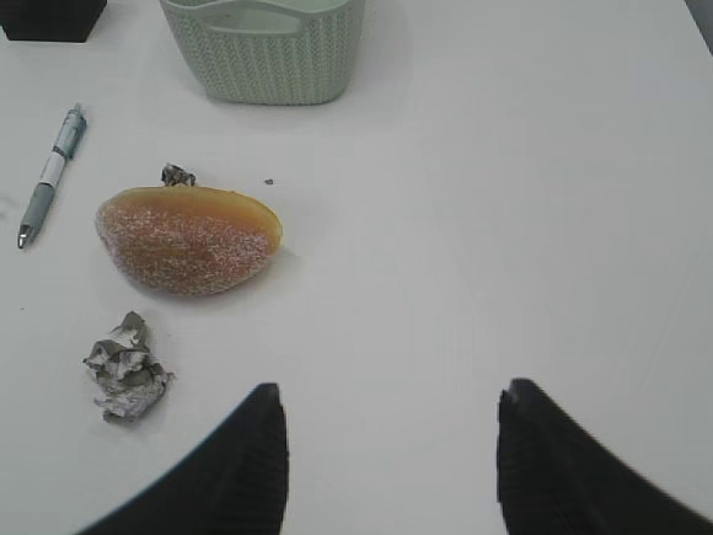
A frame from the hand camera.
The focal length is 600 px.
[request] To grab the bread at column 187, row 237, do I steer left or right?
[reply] Left.
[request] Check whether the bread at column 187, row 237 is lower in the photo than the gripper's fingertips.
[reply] No.
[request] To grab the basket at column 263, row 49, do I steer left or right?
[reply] Left.
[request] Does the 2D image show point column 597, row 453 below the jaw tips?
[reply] Yes.
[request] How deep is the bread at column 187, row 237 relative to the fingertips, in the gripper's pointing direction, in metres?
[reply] 0.23 m.
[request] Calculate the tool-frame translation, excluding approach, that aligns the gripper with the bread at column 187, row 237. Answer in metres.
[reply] 0.11 m to the left / 0.05 m down.
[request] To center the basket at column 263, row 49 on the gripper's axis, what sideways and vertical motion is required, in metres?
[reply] 0.09 m to the left / 0.04 m up.
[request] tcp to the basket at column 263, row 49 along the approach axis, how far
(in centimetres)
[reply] 38 cm.
